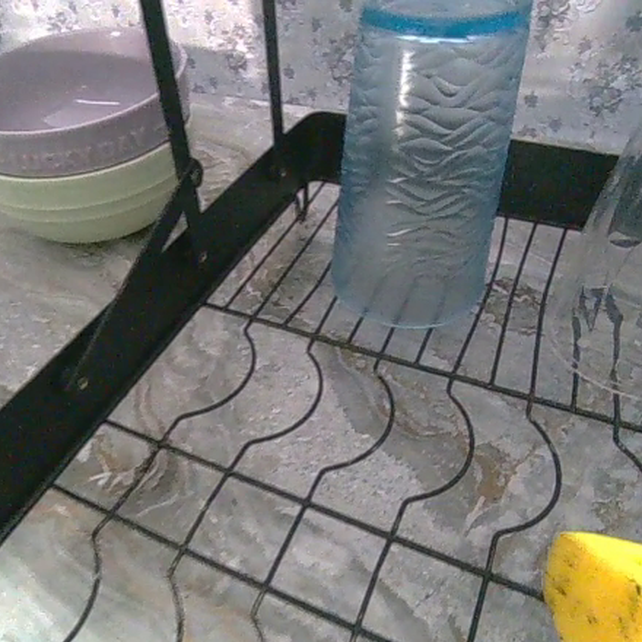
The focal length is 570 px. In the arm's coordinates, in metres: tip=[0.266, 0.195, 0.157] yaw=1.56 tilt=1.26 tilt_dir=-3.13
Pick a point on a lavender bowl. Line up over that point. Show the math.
Lavender bowl: at (60, 105)
Where the gripper would land: below the picture
Error right in the picture ≈ -0.148 m
Error up in the picture ≈ 0.390 m
Picture right, in the arm's axes = (cos(yaw), sin(yaw)) = (cos(1.56), sin(1.56)) = (0.011, 1.000)
Picture up, in the arm's axes = (-sin(yaw), cos(yaw)) = (-1.000, 0.011)
Move = error right * picture right + error up * picture up = -0.148 * (0.011, 1.000) + 0.390 * (-1.000, 0.011) = (-0.392, -0.144) m
Goal = tip + move = (0.266, 0.195) + (-0.392, -0.144) = (-0.126, 0.051) m
Distance to move = sqrt((-0.392)^2 + (-0.144)^2) = 0.418 m
Lined up to begin with (within 0.02 m)? 0.418 >= 0.02, so no
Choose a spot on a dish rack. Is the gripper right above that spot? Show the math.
Dish rack: at (121, 346)
Where the gripper would land: below the picture
Error right in the picture ≈ -0.068 m
Error up in the picture ≈ 0.145 m
Picture right, in the arm's axes = (cos(yaw), sin(yaw)) = (cos(1.56), sin(1.56)) = (0.011, 1.000)
Picture up, in the arm's axes = (-sin(yaw), cos(yaw)) = (-1.000, 0.011)
Move = error right * picture right + error up * picture up = -0.068 * (0.011, 1.000) + 0.145 * (-1.000, 0.011) = (-0.146, -0.066) m
Goal = tip + move = (0.266, 0.195) + (-0.146, -0.066) = (0.120, 0.129) m
Distance to move = sqrt((-0.146)^2 + (-0.066)^2) = 0.160 m
Lined up (within 0.02 m)? 0.160 >= 0.02, so no
